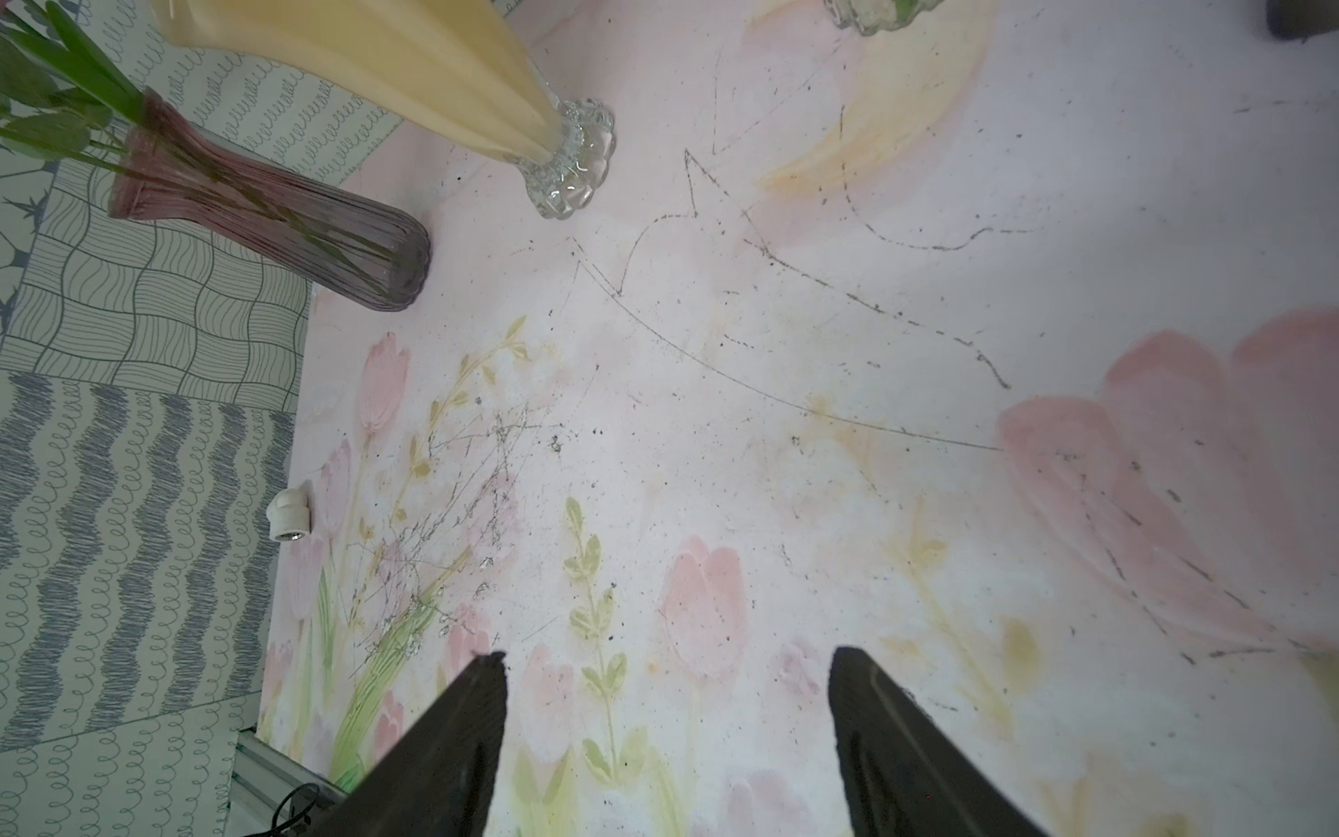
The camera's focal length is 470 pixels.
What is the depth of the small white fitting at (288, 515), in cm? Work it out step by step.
True size ~ 6.0 cm
Opposite edges: (285, 489), (291, 540)
Size in the image = sqrt((291 - 285)**2 + (540 - 489)**2) = 51 px
Depth = focal length * true size / size in the image = 470 * 6.0 / 51 = 55.3 cm
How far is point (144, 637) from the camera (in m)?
0.546
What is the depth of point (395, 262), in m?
0.475
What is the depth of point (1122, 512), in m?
0.169
